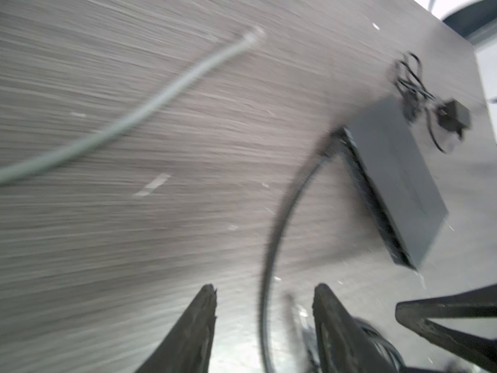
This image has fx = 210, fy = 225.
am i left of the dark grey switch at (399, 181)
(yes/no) yes
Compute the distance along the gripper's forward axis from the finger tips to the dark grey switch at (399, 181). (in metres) around 0.135 metres
